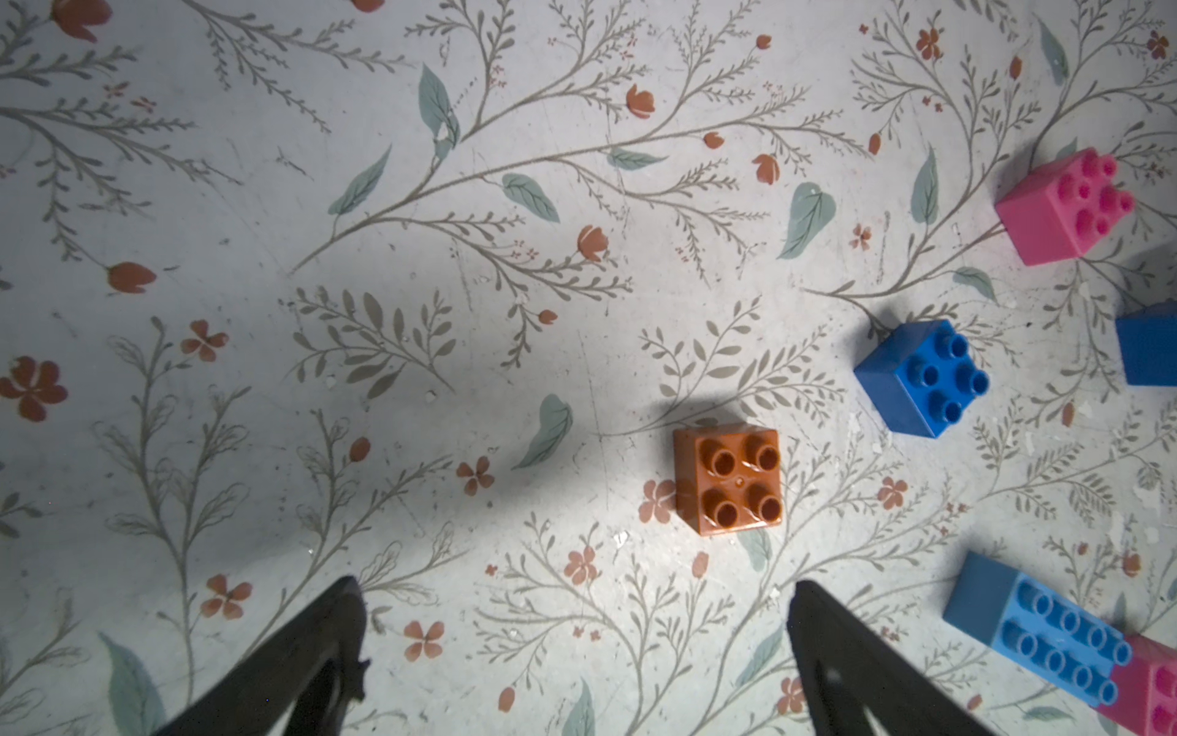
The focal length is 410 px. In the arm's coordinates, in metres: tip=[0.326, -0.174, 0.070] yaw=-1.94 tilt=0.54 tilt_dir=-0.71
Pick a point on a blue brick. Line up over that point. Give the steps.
Blue brick: pixel (1003, 606)
Going straight down, the gripper lands at: (559, 523)
Gap right in the picture ≈ 0.178 m
Gap up in the picture ≈ -0.039 m
Picture right, in the arm's axes = (cos(yaw), sin(yaw)) = (cos(-1.94), sin(-1.94)) = (-0.361, -0.933)
Picture up, in the arm's axes = (-sin(yaw), cos(yaw)) = (0.933, -0.361)
Move = gap right * picture right + gap up * picture up = 0.178 * (-0.361, -0.933) + (-0.039) * (0.933, -0.361) = (-0.101, -0.152) m
New position = tip + move = (0.326, -0.174) + (-0.101, -0.152) = (0.225, -0.326) m
Distance to move = sqrt((-0.101)^2 + (-0.152)^2) = 0.182 m
Lined up before moving (within 0.02 m)? 0.182 >= 0.02, so no
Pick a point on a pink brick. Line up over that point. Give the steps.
Pink brick: pixel (1064, 208)
Going straight down, the gripper lands at: (559, 523)
Gap right in the picture ≈ 0.205 m
Gap up in the picture ≈ 0.113 m
Picture right, in the arm's axes = (cos(yaw), sin(yaw)) = (cos(-1.94), sin(-1.94)) = (-0.361, -0.933)
Picture up, in the arm's axes = (-sin(yaw), cos(yaw)) = (0.933, -0.361)
Move = gap right * picture right + gap up * picture up = 0.205 * (-0.361, -0.933) + 0.113 * (0.933, -0.361) = (0.031, -0.232) m
New position = tip + move = (0.326, -0.174) + (0.031, -0.232) = (0.357, -0.406) m
Distance to move = sqrt(0.031^2 + (-0.232)^2) = 0.234 m
Lined up before moving (within 0.02 m)? 0.234 >= 0.02, so no
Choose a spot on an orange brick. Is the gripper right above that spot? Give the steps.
Orange brick: pixel (725, 458)
Going straight down, the gripper lands at: (559, 523)
Gap right in the picture ≈ 0.053 m
Gap up in the picture ≈ 0.023 m
Picture right, in the arm's axes = (cos(yaw), sin(yaw)) = (cos(-1.94), sin(-1.94)) = (-0.361, -0.933)
Picture up, in the arm's axes = (-sin(yaw), cos(yaw)) = (0.933, -0.361)
Move = gap right * picture right + gap up * picture up = 0.053 * (-0.361, -0.933) + 0.023 * (0.933, -0.361) = (0.002, -0.058) m
New position = tip + move = (0.326, -0.174) + (0.002, -0.058) = (0.328, -0.232) m
Distance to move = sqrt(0.002^2 + (-0.058)^2) = 0.058 m
Lined up (within 0.02 m)? 0.058 >= 0.02, so no
